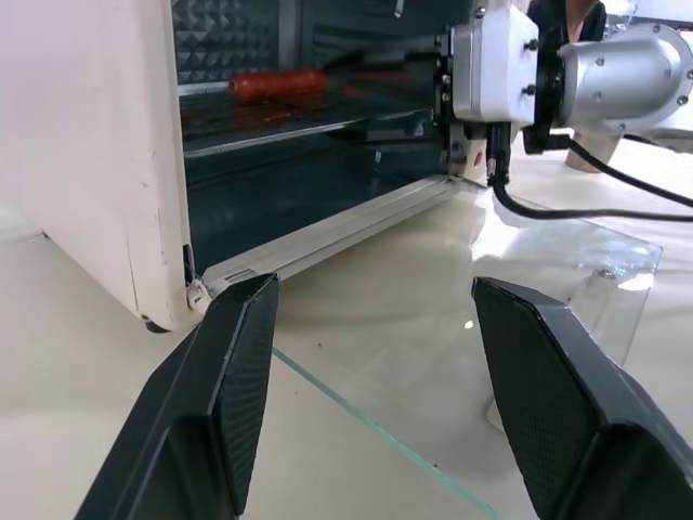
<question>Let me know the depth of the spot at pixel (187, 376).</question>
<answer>2.5 inches.</answer>
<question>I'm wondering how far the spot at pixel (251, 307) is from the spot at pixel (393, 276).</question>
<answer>8.0 inches.</answer>
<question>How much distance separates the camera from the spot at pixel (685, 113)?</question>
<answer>9.2 inches.</answer>
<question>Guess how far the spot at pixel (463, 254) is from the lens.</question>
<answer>12.3 inches.</answer>
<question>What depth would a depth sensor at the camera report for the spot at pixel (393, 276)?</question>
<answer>10.9 inches.</answer>
